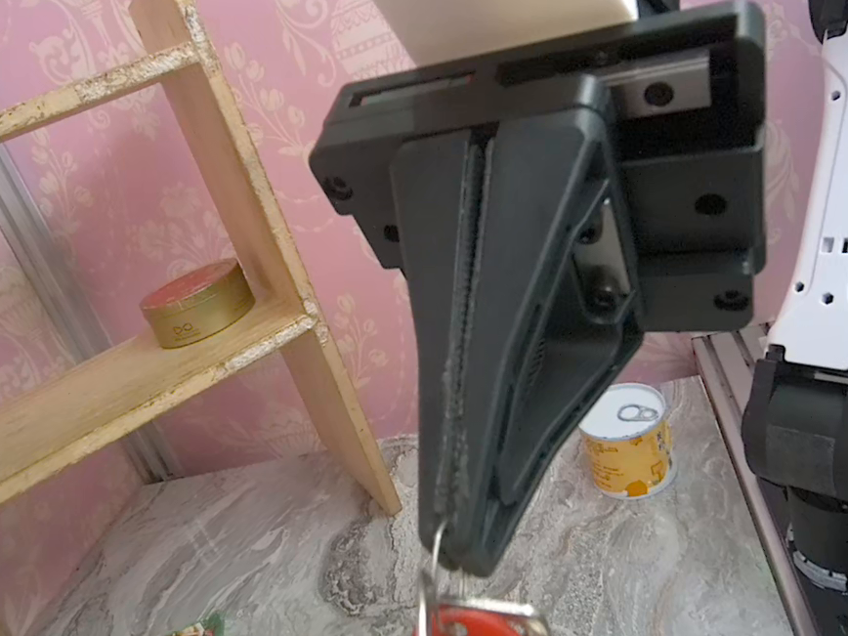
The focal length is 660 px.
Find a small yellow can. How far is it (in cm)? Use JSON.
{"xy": [627, 433], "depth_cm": 54.4}
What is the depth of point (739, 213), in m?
0.148
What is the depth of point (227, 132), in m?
0.508
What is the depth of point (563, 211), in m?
0.123
